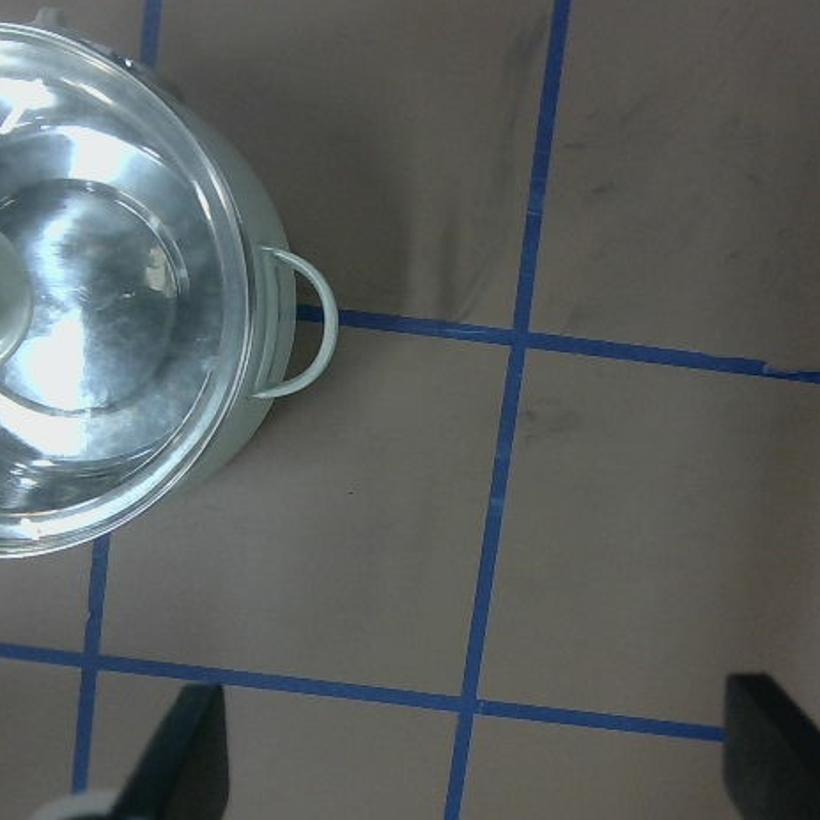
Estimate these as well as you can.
<question>I need to point straight at the lid at (103, 395). How much left/right, how much up/down in centimetres? Use a full sentence.</question>
<answer>Getting the TCP in line with the lid at (103, 395) takes 17.4 cm to the left and 3.2 cm up.</answer>
<question>Moving forward 39 cm along where it's aimed, does the hand stay short of the lid at (103, 395)? (Y/N)</question>
<answer>N</answer>
